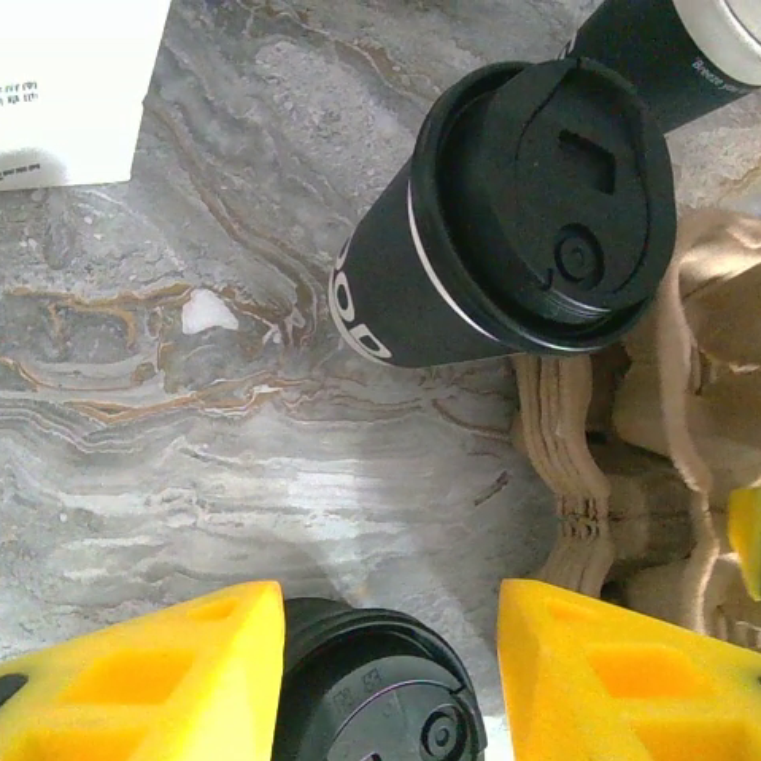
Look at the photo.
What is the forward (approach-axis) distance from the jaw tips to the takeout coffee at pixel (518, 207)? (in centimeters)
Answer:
Approximately 9.4 cm.
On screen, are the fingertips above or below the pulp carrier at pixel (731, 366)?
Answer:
Below.
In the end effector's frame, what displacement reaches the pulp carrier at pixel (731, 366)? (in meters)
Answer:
Right by 0.152 m, down by 0.040 m, forward by 0.183 m.
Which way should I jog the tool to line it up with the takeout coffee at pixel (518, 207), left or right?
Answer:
Right.
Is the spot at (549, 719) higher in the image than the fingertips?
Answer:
No.
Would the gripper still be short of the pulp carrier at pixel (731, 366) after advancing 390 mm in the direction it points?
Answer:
No.
